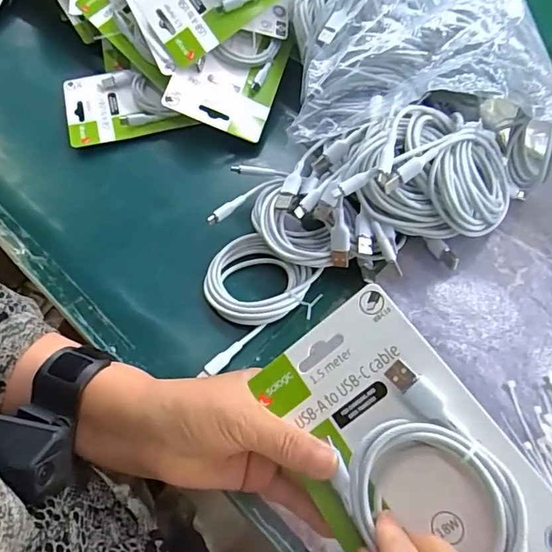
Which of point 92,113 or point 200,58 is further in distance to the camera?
point 92,113

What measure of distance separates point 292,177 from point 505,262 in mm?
187

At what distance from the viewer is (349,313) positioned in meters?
0.28

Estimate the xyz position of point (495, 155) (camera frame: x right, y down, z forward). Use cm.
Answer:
(17.9, -9.8, 39.4)

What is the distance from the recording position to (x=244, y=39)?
1.539 feet

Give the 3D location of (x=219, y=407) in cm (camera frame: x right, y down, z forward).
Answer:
(-3.1, 7.2, 26.4)

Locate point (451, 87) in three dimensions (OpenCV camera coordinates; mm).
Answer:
(123, -132, 335)

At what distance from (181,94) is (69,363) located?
284 mm

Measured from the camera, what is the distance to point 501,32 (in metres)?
0.35

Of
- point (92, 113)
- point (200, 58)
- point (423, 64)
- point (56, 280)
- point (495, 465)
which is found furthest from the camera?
point (92, 113)

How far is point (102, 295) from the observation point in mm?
402

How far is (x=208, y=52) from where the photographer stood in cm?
45.8

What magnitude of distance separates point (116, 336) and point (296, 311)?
146mm

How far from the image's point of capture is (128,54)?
0.50m

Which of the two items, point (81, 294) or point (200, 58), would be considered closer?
point (81, 294)

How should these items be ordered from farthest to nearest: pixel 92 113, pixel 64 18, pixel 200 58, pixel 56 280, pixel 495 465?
pixel 64 18, pixel 92 113, pixel 200 58, pixel 56 280, pixel 495 465

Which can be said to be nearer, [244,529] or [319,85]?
[319,85]

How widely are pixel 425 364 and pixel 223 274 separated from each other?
0.19 meters

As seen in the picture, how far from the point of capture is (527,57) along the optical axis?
35.4cm

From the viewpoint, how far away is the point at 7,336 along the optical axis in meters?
0.31

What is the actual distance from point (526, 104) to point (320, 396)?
0.26m

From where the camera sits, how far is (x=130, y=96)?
0.50m

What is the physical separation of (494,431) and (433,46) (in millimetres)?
285
